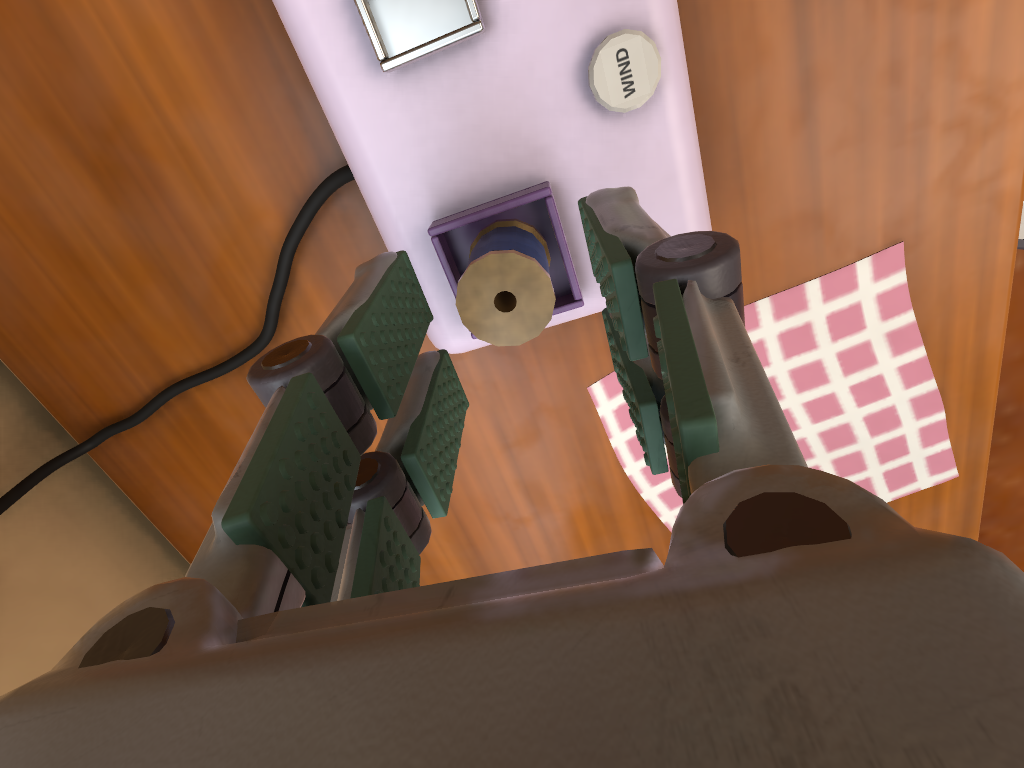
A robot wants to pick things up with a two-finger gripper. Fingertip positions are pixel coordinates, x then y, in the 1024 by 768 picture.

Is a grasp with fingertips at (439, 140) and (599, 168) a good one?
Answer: No

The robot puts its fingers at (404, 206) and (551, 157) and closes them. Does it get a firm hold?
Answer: No

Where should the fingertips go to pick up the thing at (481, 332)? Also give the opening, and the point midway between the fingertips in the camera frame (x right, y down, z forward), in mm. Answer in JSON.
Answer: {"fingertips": [[435, 261], [579, 278]], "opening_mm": 51, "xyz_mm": [-1, -40, 183]}

